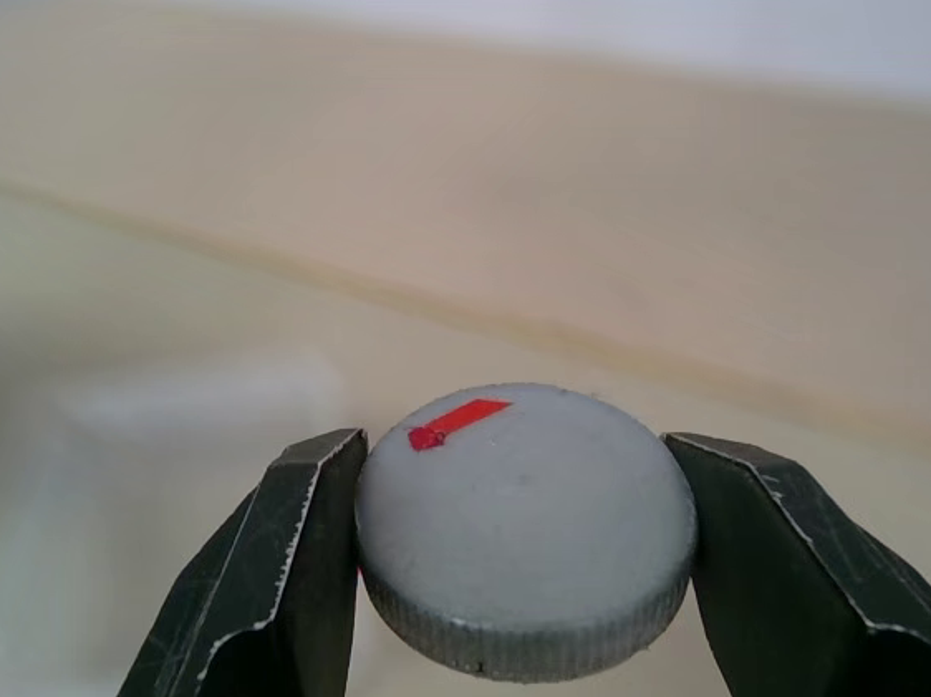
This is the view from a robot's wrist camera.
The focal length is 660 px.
the lid_width: 4 cm
camera depth of the lid: 8 cm
